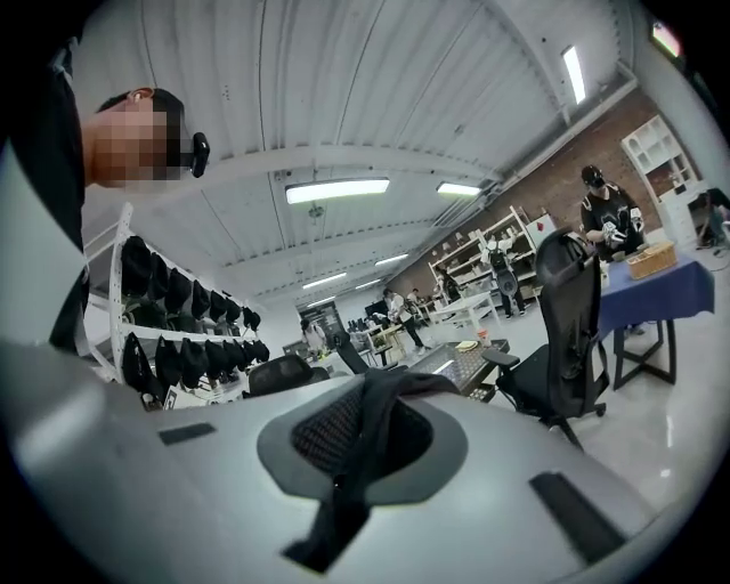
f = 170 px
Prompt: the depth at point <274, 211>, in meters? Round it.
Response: 2.04

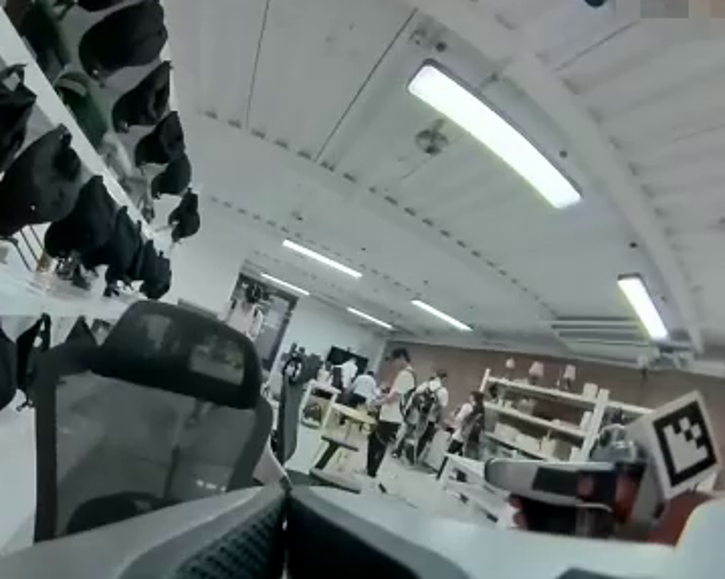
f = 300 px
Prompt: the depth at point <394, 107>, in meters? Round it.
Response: 2.08

